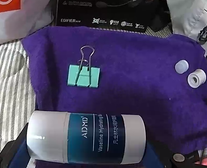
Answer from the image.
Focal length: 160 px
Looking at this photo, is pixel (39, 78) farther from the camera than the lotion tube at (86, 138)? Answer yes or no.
Yes.
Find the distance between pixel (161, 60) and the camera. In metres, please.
0.301 metres.
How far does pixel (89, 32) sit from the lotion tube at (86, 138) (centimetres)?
20.2 centimetres.
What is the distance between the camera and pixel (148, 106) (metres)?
0.223 metres.
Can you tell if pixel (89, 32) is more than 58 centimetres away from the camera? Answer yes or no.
No.
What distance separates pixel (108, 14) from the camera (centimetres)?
30.8 centimetres.
